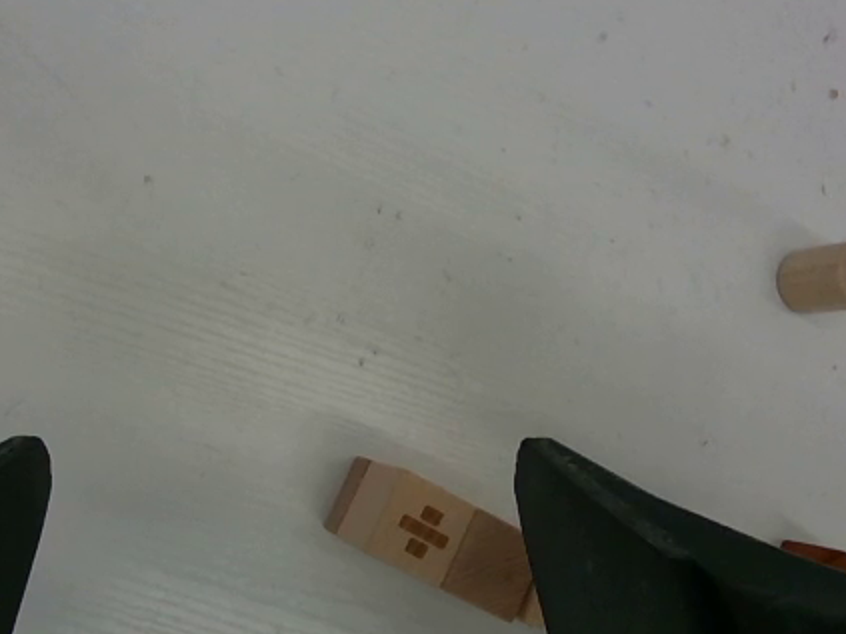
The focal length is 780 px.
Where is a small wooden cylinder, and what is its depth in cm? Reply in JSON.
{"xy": [831, 277], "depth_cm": 33.4}
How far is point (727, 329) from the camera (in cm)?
34.8
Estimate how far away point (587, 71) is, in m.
0.330
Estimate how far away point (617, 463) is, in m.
0.329
